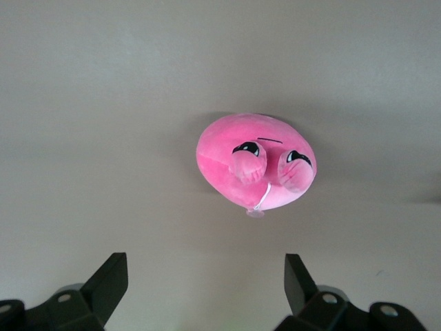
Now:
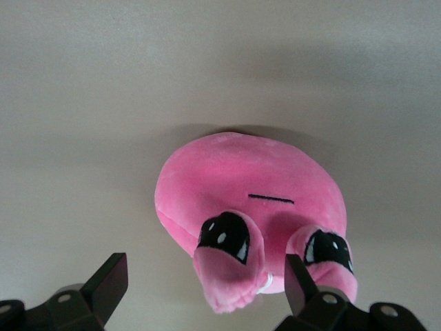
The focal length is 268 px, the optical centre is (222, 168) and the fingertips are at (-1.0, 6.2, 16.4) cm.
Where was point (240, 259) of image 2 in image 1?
[255, 155]
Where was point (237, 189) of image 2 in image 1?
[251, 135]
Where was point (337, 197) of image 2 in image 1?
[308, 148]
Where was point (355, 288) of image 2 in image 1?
[311, 172]
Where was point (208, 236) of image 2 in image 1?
[238, 149]
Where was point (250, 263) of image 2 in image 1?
[260, 157]
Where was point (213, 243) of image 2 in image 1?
[241, 149]
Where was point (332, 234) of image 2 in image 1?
[302, 154]
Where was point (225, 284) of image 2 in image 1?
[248, 162]
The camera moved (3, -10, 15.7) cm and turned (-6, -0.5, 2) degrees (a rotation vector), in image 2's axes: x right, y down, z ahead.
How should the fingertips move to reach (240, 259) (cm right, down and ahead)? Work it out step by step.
In image 1: (255, 155)
Lens distortion: small
With the camera's turn undone = (255, 155) rotated by (6, 0.5, -2) degrees = (257, 125)
Shift in y = 125 - 259 = -134 px
Pixels from centre = 125 - 168 = -43 px
Depth = (focal length · move down - pixels from centre · move ahead) / shift = (268 · (-10) - (-43) · 15.7) / (-134) = (-2680 - (-675.1)) / (-134) = -2004.9 / (-134) = 15.0 cm
Right of the camera = (x - centre x) · depth / focal length = (240 - 222) · 15.0 / 268 = 1.0 cm
Down from the camera = (y - centre y) · depth / focal length = (259 - 168) · 15.0 / 268 = 5.1 cm
Offset = (right, down, depth) - fingertips = (1.0, 5.1, 15.0) - (-1.0, 6.2, 16.4) = (2.0, -1.1, -1.4) cm
Between the fingers? maybe
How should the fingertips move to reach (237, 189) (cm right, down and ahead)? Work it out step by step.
In image 1: (251, 135)
Lens distortion: small
With the camera's turn undone = (251, 135) rotated by (6, 0.5, -2) degrees = (252, 105)
Shift in y = 105 - 189 = -84 px
Pixels from centre = 105 - 168 = -63 px
Depth = (focal length · move down - pixels from centre · move ahead) / shift = (268 · (-10) - (-63) · 15.7) / (-84) = (-2680 - (-989.1)) / (-84) = -1690.9 / (-84) = 20.1 cm
Right of the camera = (x - centre x) · depth / focal length = (237 - 222) · 20.1 / 268 = 1.1 cm
Down from the camera = (y - centre y) · depth / focal length = (189 - 168) · 20.1 / 268 = 1.6 cm
Offset = (right, down, depth) - fingertips = (1.1, 1.6, 20.1) - (-1.0, 6.2, 16.4) = (2.1, -4.6, 3.7) cm
Between the fingers? no
